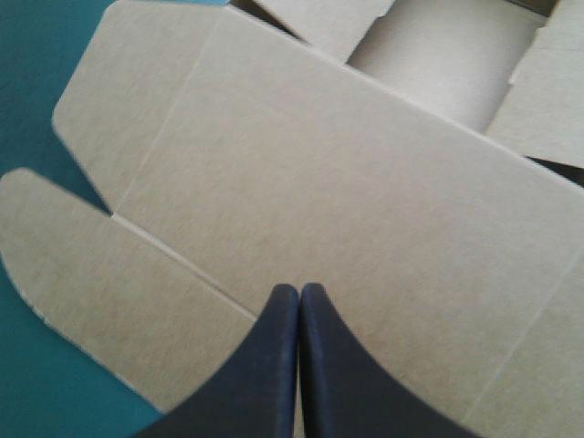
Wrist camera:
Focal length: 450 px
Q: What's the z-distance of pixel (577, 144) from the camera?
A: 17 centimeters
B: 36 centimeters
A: B
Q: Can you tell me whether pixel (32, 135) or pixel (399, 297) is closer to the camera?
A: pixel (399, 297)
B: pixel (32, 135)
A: A
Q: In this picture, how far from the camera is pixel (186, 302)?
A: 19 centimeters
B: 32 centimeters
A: B
